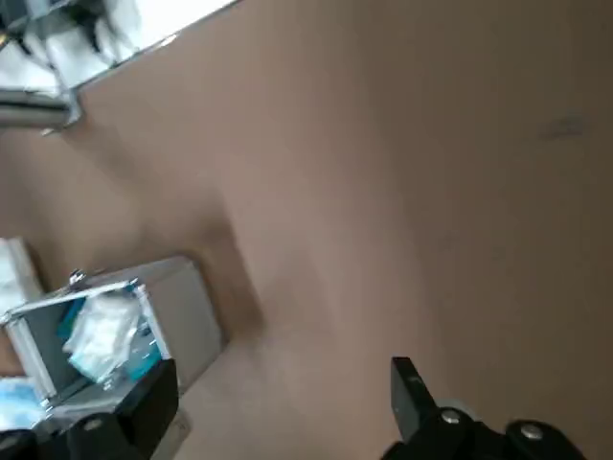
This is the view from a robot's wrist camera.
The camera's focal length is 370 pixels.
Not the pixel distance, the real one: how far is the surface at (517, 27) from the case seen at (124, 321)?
Looks like 601 mm.
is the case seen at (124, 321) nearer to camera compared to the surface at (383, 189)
nope
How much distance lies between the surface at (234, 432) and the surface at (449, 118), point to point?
I get 572 mm.
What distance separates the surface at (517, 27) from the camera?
373 mm, roughly.
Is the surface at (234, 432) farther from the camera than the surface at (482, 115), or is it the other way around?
Probably the surface at (234, 432).
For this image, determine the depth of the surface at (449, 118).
Approximately 410 mm.
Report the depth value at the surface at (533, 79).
Estimated at 379 mm.
